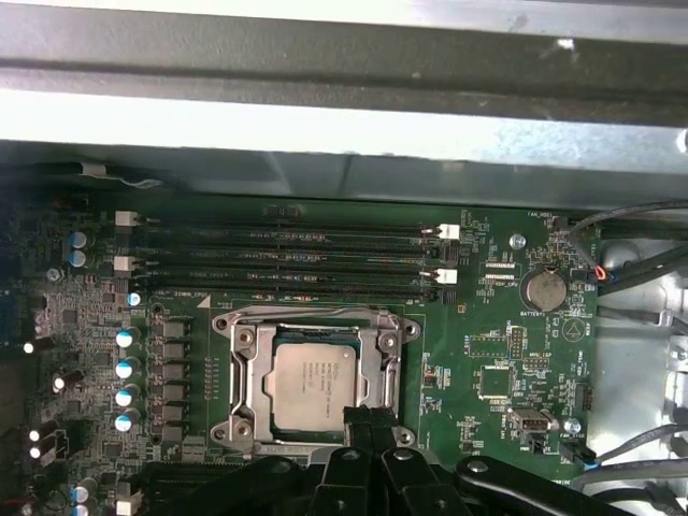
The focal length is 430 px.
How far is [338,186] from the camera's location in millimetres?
183

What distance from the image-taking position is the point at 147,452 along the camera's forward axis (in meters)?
0.22

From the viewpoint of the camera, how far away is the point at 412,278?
0.703 feet

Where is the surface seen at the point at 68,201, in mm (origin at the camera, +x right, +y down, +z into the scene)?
(-136, -30, 207)

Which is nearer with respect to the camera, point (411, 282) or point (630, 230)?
point (411, 282)

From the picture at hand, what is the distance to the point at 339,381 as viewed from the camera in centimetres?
21.0

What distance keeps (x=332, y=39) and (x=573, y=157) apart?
0.04m

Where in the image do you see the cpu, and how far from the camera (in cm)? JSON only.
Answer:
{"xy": [312, 389], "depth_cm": 21.0}

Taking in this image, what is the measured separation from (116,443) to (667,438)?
301 mm

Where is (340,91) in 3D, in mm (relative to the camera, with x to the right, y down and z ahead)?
(-1, -25, 62)

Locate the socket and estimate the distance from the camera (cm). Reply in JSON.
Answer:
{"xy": [242, 382], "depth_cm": 21.2}

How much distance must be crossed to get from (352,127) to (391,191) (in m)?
0.13

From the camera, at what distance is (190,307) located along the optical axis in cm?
21.4

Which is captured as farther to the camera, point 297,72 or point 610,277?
point 610,277

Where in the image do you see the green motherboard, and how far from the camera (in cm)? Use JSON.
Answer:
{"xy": [484, 323], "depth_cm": 22.0}

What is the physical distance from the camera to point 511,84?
0.06 metres

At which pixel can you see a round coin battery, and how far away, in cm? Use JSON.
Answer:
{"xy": [543, 289], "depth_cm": 21.4}

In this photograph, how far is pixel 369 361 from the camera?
21.1 cm

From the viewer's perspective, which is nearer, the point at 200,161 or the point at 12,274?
the point at 200,161

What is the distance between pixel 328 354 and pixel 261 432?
5.2 cm

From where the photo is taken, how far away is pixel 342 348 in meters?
0.21
